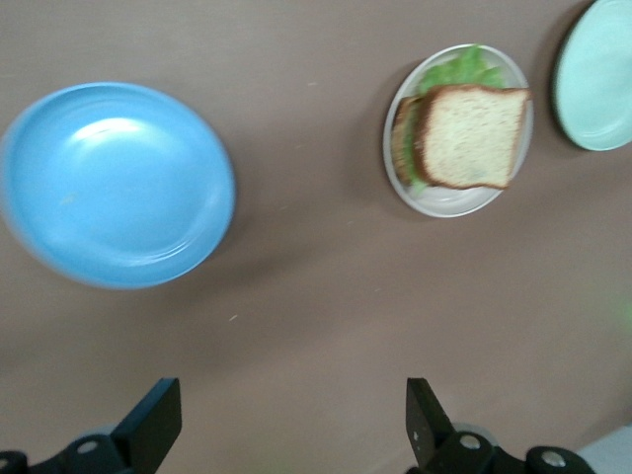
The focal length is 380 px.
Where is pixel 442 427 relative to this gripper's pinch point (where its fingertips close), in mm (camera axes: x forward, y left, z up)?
(-50, -48, 6)

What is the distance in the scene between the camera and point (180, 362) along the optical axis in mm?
473

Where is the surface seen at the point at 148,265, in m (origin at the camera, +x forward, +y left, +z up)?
(0.413, 0.185, -0.026)

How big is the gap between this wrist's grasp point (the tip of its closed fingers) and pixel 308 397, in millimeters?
419

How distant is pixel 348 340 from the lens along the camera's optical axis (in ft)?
1.767

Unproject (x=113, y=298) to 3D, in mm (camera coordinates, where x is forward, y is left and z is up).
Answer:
(423, 230, -64)

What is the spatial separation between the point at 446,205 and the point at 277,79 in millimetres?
262

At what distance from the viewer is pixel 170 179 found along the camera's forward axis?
1.288ft

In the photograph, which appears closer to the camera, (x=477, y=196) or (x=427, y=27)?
(x=427, y=27)

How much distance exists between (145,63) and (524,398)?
31.22 inches

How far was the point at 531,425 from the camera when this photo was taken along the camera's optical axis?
74.0 centimetres

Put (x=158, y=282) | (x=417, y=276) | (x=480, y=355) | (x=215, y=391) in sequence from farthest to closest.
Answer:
1. (x=480, y=355)
2. (x=417, y=276)
3. (x=215, y=391)
4. (x=158, y=282)

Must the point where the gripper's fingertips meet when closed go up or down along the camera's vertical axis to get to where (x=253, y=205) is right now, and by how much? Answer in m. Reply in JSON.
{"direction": "up", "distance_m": 0.102}

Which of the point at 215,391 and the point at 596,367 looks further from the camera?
the point at 596,367

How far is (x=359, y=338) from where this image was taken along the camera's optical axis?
54.3 centimetres

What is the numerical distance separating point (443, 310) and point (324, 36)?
0.406 metres

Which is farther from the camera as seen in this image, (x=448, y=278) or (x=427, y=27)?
(x=448, y=278)

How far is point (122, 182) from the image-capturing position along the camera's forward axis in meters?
0.381

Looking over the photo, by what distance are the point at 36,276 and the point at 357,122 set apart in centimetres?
38.3

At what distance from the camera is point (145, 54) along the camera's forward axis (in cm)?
35.8

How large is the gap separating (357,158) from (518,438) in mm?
660

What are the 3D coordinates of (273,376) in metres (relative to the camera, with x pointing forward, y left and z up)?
(0.521, 0.063, -0.185)

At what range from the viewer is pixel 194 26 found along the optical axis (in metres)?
0.362

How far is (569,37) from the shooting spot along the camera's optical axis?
0.473m

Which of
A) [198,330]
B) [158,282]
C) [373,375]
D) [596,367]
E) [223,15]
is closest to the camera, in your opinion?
[223,15]

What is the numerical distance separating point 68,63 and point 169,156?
11.4 cm

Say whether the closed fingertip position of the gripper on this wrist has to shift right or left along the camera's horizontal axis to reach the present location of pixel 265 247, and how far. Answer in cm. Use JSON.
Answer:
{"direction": "left", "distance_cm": 5.4}
